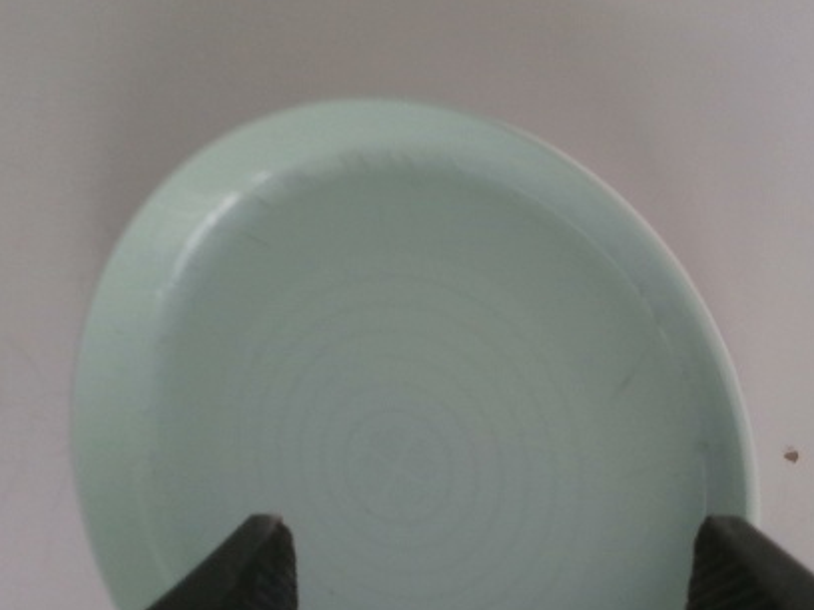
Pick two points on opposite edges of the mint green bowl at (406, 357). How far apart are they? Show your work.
Physical size ≈ 17.2 cm
Edges: (74, 400), (739, 400)
Size in pixels = 739 - 74 = 665 px
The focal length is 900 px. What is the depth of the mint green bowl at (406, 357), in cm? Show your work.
Depth = focal length × physical size / size in pixels = 900 × 17.2 / 665 = 23.3 cm
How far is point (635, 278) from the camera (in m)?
0.222
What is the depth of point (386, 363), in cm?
24.4
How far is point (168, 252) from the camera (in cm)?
24.3
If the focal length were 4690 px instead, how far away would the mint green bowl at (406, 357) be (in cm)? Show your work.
Depth = focal length × physical size / size in pixels = 4690 × 17.2 / 665 = 121.3 cm
